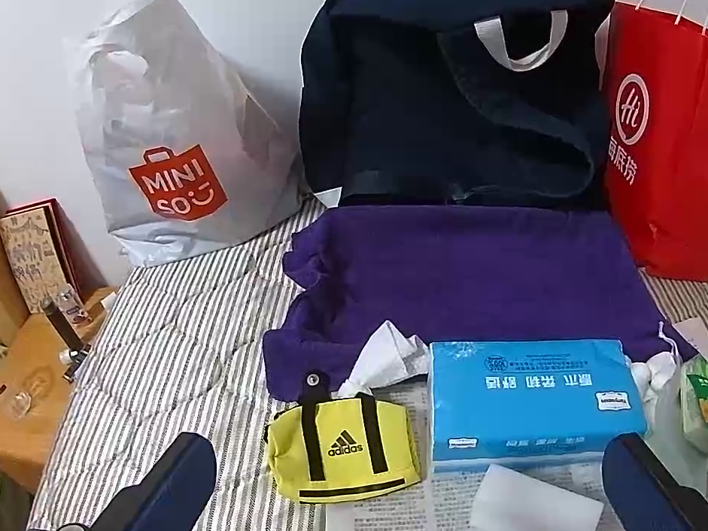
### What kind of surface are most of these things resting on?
They are on a quilted, striped bed or mattress cover, with some newspaper laid near the front.

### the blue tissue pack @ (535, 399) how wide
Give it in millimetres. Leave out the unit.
92

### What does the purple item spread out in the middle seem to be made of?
Soft fabric

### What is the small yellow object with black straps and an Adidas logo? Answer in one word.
Bag

